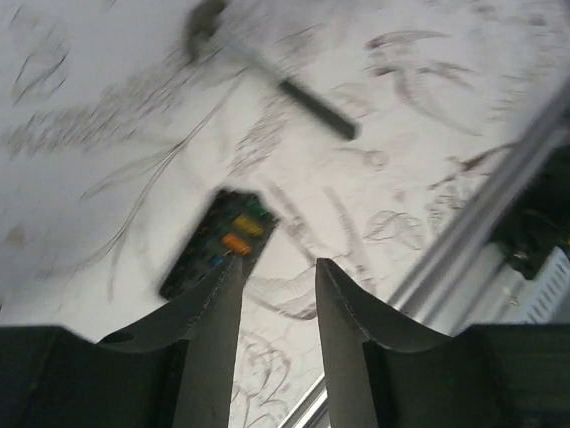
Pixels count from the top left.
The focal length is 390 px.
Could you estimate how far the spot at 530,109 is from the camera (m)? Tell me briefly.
Maybe 0.463 m.
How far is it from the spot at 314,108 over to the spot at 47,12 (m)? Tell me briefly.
About 0.210 m, straight-line.
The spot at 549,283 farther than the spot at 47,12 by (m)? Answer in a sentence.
The spot at 549,283 sits 0.152 m further back.
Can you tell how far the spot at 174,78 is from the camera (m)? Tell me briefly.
0.303 m or so.
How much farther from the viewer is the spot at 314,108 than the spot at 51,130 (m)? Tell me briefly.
Close to 0.070 m.
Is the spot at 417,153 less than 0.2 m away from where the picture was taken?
Nope
